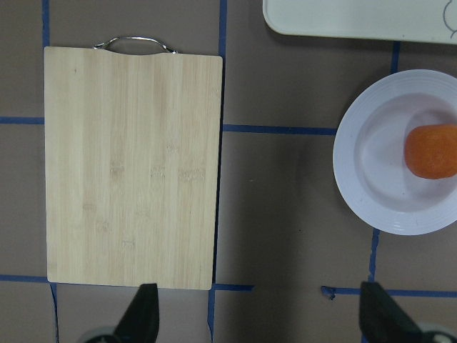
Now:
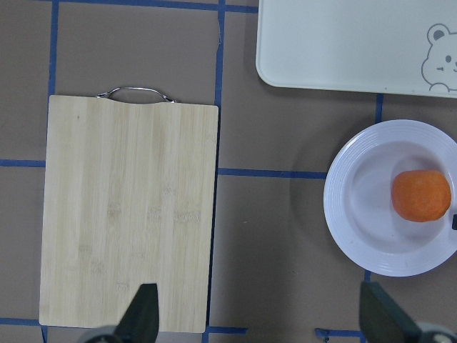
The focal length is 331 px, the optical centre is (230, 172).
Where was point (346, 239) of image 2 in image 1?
[356, 197]
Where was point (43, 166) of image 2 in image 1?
[42, 123]
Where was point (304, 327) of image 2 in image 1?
[310, 284]
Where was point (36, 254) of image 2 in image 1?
[41, 212]
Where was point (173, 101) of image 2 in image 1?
[174, 51]
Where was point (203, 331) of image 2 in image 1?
[209, 288]
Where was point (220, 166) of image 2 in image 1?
[225, 122]
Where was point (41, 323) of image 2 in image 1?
[49, 280]
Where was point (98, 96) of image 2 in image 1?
[95, 47]
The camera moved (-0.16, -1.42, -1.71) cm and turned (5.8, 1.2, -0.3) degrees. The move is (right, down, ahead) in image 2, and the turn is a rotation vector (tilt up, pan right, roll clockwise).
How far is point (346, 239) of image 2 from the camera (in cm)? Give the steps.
Match in image 1: (356, 197)
Lens distortion: small
Corrected for the turn = (356, 197) rotated by (-5.8, -1.2, 0.3) degrees = (349, 231)
Parallax in y = 231 − 239 = -8 px, too small to triangulate
Estimated depth ≈ 46.7 cm
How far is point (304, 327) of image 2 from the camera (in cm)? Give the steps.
Match in image 1: (310, 284)
Lens distortion: small
Corrected for the turn = (310, 284) rotated by (-5.8, -1.2, 0.3) degrees = (305, 323)
Parallax in y = 323 − 327 = -4 px, too small to triangulate
Estimated depth ≈ 50.2 cm
